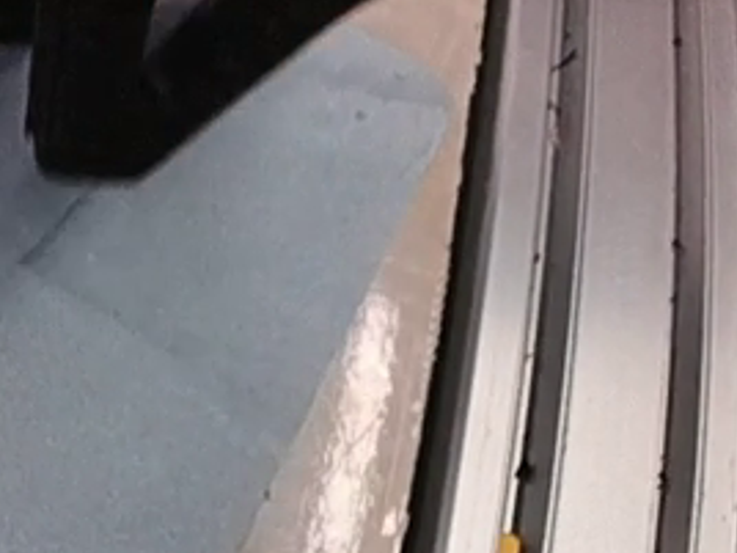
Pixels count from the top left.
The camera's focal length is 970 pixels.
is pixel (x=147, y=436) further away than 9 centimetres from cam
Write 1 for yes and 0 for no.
1
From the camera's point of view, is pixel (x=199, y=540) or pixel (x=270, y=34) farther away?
Pixel (x=199, y=540) lies farther out.
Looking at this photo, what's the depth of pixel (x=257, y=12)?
It's roughly 10.9 centimetres from the lens.
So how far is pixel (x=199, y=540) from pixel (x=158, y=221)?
It comes to 5.1 centimetres.
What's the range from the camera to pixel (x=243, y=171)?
Estimated at 16.2 centimetres.
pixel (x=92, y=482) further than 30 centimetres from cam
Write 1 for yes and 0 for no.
0
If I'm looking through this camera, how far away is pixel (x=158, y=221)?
15.3 centimetres.
